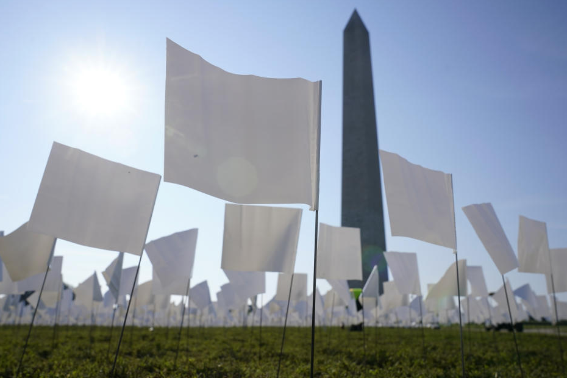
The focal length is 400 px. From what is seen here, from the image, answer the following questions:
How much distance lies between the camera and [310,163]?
12.0 ft

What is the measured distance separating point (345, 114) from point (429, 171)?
947 inches

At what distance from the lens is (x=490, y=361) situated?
9.53m

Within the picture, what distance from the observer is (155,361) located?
7.85m

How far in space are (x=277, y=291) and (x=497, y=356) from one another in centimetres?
634

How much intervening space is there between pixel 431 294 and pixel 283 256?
504 cm

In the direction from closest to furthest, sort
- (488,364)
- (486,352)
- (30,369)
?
(30,369)
(488,364)
(486,352)

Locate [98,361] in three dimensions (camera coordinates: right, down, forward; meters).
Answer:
(-3.61, 3.36, 7.92)

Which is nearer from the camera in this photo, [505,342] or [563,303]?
[505,342]

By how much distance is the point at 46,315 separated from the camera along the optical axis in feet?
104

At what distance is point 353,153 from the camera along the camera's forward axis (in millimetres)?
28142

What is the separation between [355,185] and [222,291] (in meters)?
15.7

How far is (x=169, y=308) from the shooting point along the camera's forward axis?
28.0 m

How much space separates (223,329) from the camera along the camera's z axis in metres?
22.0

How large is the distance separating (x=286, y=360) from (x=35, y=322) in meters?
27.9

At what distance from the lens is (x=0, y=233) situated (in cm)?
910

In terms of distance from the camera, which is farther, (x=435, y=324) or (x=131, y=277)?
(x=435, y=324)

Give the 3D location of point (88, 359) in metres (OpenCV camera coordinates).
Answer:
(-3.87, 3.38, 8.04)

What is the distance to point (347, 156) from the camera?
28427mm

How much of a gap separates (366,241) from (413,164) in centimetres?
2349

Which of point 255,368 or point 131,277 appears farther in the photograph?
point 131,277

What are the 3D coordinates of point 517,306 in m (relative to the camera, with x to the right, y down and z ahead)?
(14.44, 7.24, 24.82)

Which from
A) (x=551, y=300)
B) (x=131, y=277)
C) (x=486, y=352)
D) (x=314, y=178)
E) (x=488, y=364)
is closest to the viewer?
(x=314, y=178)
